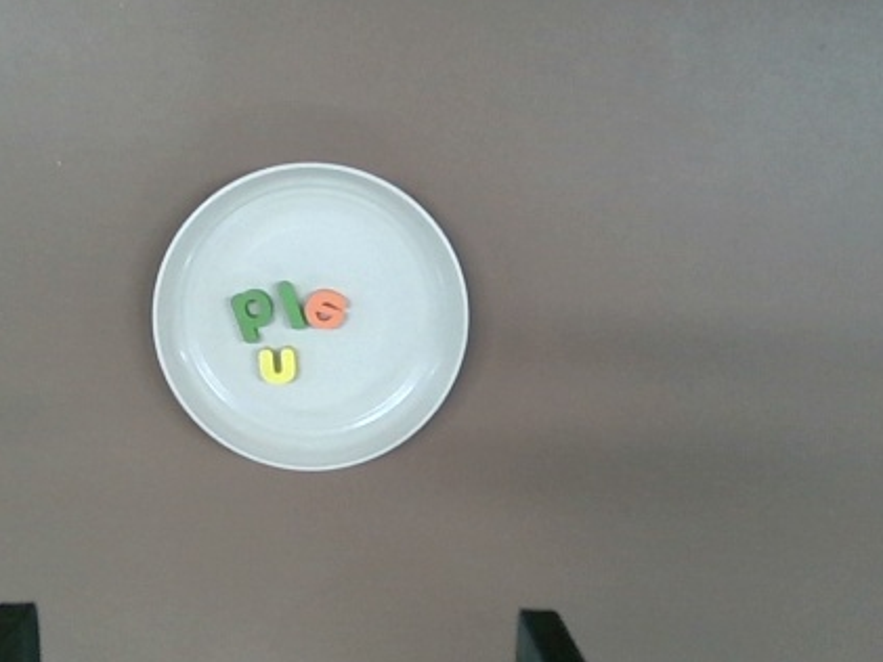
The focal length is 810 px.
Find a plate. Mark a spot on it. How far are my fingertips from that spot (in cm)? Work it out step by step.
Where the fingertips would meet: pixel (285, 627), depth ≈ 16.4 cm
Plate: pixel (313, 298), depth ≈ 52.2 cm
Ahead = object depth - fingertip depth = 52.2 - 16.4 = 35.8 cm
Right of the fingertips ≈ -0.5 cm
Down from the fingertips ≈ -8.1 cm
Distance = √(ahead² + right² + down²) = √(35.8² + (-0.5)² + (-8.1)²) = 36.7 cm
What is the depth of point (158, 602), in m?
0.58
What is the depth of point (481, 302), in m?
0.53
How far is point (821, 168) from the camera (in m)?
0.51
